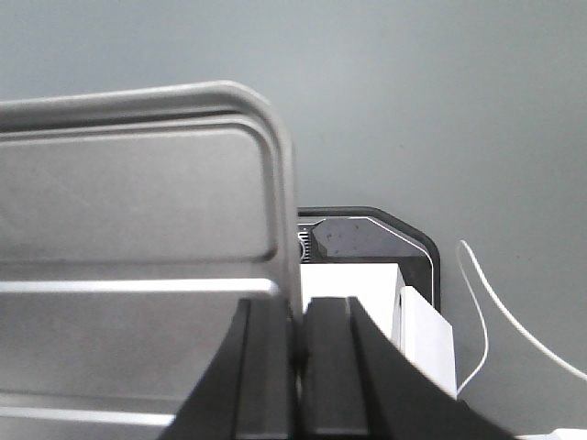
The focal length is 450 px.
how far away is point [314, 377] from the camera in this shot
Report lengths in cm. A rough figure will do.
About 9 cm from the camera.
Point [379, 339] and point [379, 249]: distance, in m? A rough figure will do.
Somewhere around 0.96 m.
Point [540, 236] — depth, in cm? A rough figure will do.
It's 104 cm away.
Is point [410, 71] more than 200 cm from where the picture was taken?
no
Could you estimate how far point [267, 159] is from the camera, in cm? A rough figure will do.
13 cm.
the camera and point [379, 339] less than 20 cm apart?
yes
